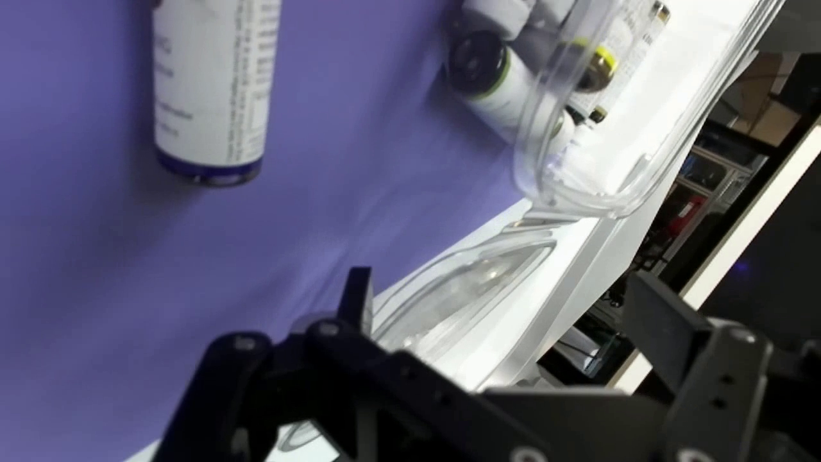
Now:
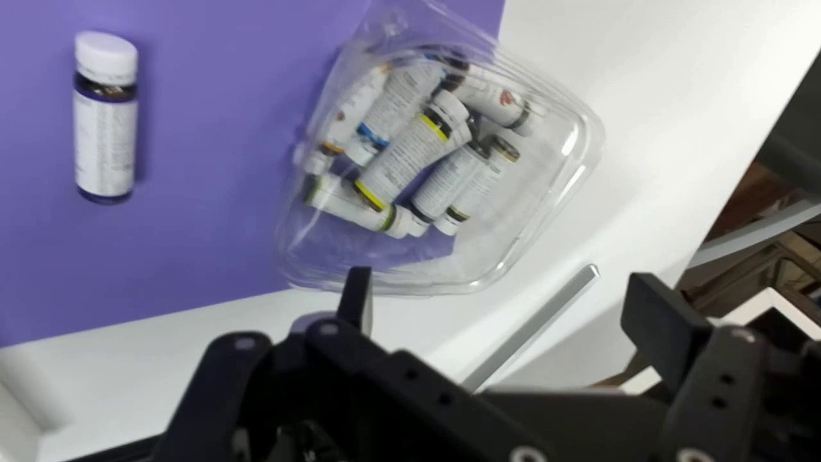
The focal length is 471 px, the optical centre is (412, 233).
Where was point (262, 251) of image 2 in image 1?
[385, 224]
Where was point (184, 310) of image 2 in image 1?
hidden
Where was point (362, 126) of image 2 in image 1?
out of view
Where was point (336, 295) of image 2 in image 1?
[448, 265]
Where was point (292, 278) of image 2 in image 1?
[411, 257]
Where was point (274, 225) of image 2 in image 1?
[403, 178]
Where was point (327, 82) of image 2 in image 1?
out of view
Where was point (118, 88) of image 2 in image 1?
out of view
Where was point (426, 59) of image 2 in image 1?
out of view
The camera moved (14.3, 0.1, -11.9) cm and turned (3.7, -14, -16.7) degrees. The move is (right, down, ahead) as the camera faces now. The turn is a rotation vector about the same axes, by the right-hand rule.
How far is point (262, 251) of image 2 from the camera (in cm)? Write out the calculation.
Match in image 1: (385, 224)
Lens distortion: small
With the camera's turn undone = (385, 224) rotated by (-3.7, 14, 16.7) degrees = (499, 264)
Parallax in x = 499 - 262 = 237 px
Pixels from centre = 499 - 412 = 87 px
Depth = (focal length * move right - pixels from centre * move ahead) / parallax = (471 * 14.3 - 87 * (-11.9)) / 237 = (6735.3 - (-1035.3)) / 237 = 7770.6 / 237 = 32.8 cm
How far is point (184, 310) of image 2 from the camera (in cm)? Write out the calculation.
Match in image 1: hidden, so can't triangulate
Estimated depth ≈ 33.8 cm
